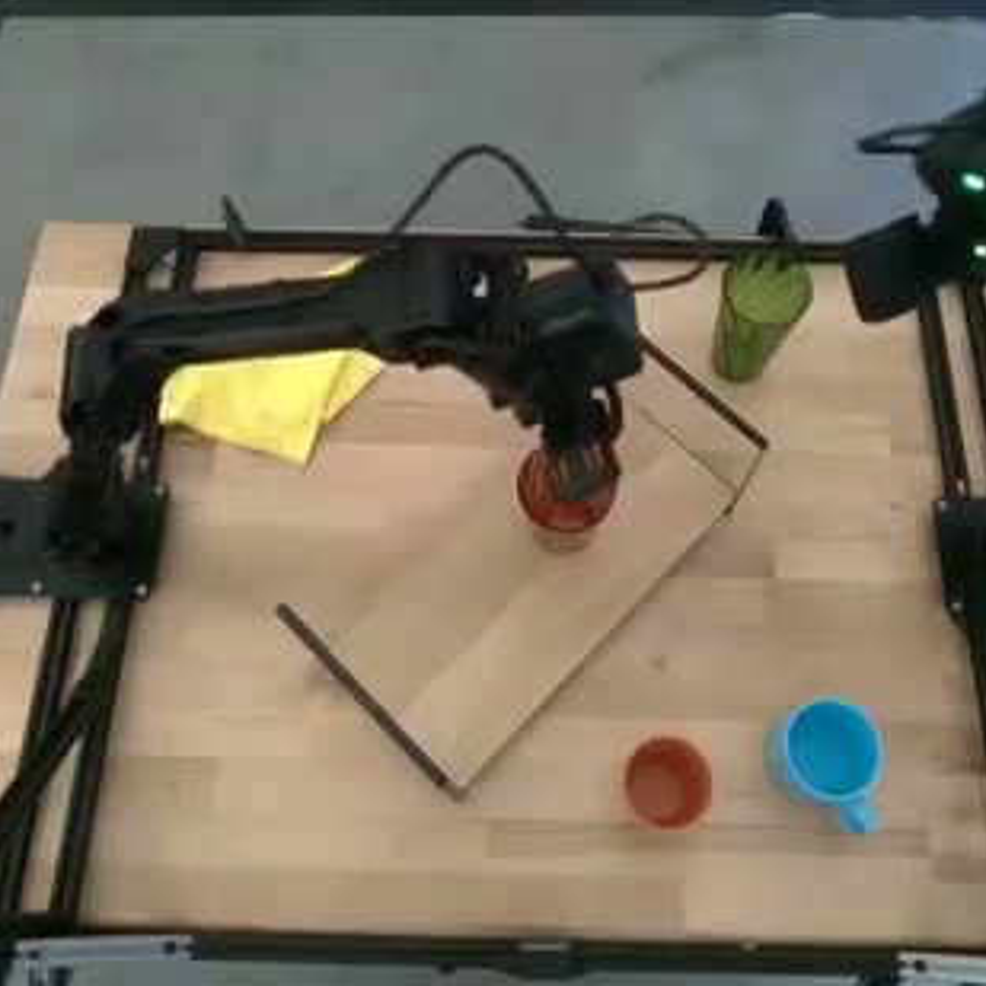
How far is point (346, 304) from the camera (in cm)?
65.2
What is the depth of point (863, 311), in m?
0.72
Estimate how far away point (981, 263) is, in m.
0.69
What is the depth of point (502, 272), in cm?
67.2
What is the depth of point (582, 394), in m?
0.76
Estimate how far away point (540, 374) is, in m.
0.73
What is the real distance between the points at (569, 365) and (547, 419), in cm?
5.8
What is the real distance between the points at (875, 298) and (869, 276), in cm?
1.6
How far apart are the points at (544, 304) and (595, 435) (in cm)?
12.8
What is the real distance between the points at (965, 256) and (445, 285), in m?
0.36
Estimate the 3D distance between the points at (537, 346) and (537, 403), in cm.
8.3
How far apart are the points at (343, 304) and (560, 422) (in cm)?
20.2
